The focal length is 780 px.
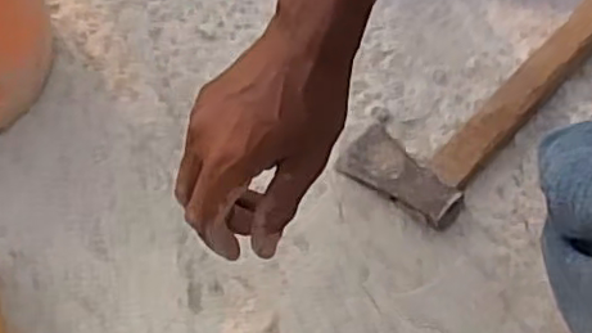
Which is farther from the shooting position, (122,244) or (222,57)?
(222,57)

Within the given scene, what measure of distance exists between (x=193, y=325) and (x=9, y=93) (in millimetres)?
237

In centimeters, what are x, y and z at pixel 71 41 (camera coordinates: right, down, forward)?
(-19.9, -11.1, 73.0)

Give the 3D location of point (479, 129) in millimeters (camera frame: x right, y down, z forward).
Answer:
(151, -31, 630)

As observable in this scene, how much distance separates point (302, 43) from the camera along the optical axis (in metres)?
0.451

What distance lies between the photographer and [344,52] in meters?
0.457

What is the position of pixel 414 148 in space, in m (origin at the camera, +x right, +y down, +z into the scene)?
(0.100, -0.015, 0.654)

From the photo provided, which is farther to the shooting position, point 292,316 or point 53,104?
point 53,104

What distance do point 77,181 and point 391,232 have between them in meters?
0.259

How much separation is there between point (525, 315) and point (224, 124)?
0.280 m

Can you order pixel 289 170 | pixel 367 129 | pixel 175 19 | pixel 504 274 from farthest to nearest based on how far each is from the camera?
pixel 175 19 → pixel 367 129 → pixel 504 274 → pixel 289 170

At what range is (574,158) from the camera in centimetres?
21.3

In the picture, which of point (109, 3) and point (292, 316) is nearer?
point (292, 316)

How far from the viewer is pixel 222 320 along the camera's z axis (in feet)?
1.979

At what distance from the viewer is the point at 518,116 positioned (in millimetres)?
628

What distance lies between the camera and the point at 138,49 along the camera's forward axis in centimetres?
71.6

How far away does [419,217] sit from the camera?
0.615 meters

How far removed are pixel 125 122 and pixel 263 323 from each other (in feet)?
0.697

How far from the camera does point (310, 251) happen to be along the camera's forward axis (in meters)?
0.617

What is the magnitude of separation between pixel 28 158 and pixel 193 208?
0.262m

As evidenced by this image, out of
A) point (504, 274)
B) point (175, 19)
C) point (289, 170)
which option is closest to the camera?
point (289, 170)

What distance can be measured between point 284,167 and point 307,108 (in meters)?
0.042

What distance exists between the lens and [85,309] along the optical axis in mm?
619
